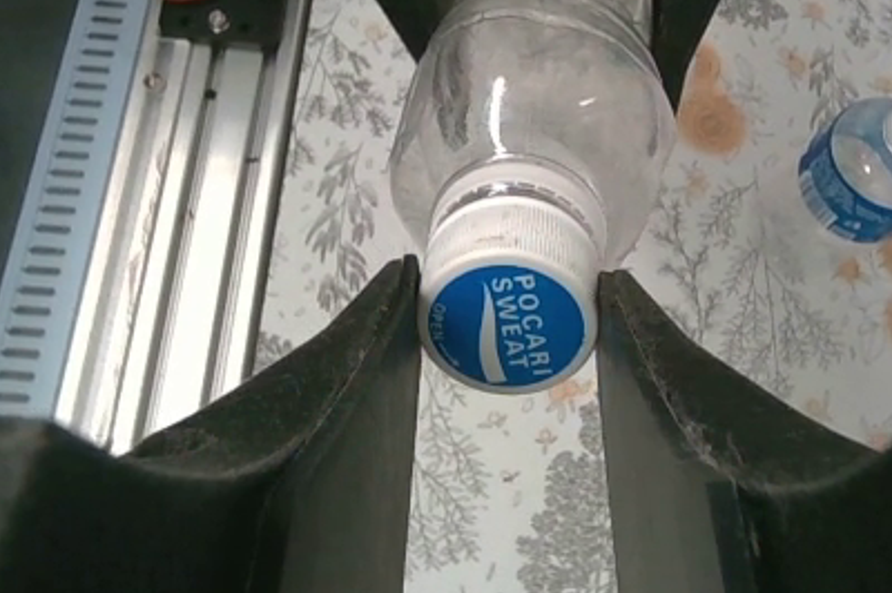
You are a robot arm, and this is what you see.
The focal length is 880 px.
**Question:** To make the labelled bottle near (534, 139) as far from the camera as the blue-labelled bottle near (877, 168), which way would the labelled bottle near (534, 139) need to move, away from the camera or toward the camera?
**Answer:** Away from the camera

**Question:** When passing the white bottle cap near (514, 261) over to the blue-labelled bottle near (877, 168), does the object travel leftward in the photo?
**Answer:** No

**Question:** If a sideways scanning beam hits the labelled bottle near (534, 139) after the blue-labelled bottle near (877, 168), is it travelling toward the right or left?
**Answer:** Left

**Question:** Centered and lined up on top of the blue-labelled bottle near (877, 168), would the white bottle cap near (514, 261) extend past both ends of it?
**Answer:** No

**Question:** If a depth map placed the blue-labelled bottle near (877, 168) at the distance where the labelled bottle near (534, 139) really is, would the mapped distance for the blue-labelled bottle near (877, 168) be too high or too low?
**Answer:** Too low

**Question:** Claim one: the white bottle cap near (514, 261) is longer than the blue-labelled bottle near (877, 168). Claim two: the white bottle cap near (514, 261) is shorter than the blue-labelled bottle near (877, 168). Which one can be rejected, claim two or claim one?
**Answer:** Claim one

